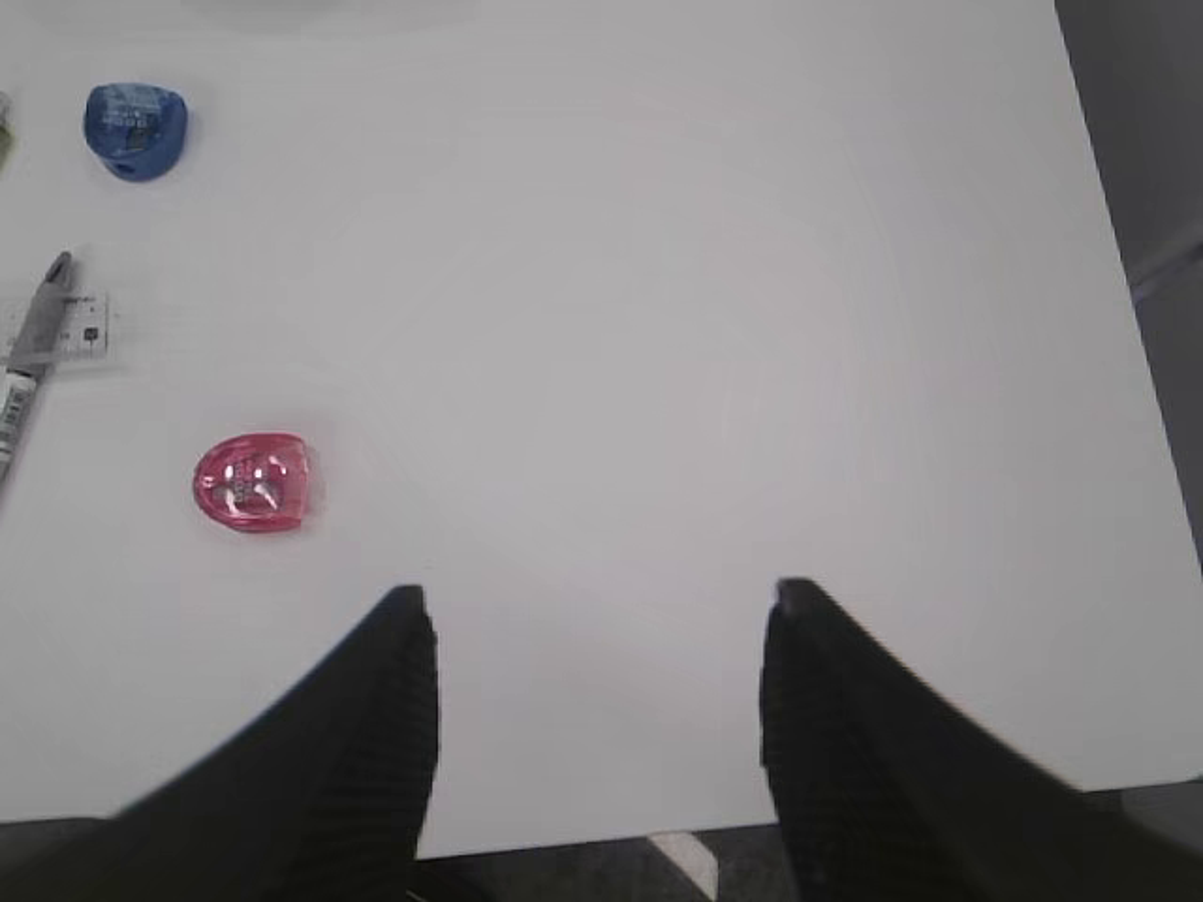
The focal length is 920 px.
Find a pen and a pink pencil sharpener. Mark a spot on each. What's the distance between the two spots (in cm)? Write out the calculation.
Pen: at (31, 357), depth ≈ 36.6 cm
Pink pencil sharpener: at (252, 480), depth ≈ 35.6 cm
Offset in the image plane ≈ 10.2 cm
Depth offset = 36.6 - 35.6 = 1.0 cm
Straight-line distance = √(offset in the image plane² + depth offset²) = √(10.2² + 1.0²) = 10.2 cm
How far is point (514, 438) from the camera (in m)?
0.385
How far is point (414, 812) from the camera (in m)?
0.105
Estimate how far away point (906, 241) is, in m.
0.423
